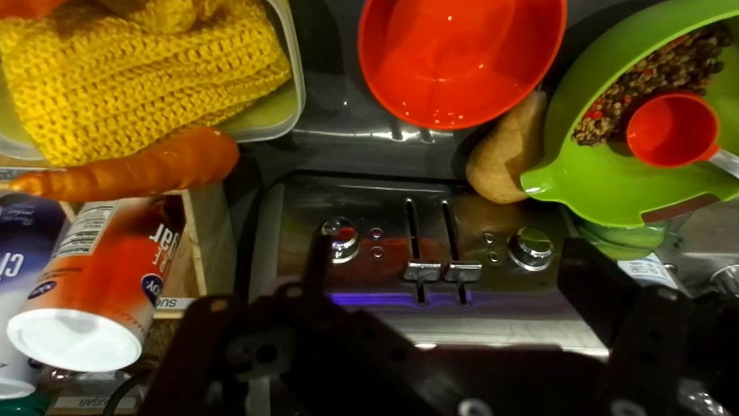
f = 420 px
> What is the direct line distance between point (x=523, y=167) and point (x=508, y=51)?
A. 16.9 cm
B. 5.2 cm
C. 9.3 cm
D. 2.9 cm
C.
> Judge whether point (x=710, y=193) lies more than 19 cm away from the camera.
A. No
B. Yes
B.
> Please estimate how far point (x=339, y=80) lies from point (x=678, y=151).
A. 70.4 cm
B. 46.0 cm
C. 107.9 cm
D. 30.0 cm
D.
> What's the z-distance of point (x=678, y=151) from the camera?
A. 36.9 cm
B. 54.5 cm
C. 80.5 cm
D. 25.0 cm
A.
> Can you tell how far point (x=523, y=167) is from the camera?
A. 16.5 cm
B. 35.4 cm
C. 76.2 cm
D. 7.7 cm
B.
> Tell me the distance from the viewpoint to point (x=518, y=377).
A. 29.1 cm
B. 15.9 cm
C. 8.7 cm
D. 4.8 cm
C.
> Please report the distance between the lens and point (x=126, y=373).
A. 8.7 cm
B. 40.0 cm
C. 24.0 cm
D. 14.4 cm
B.
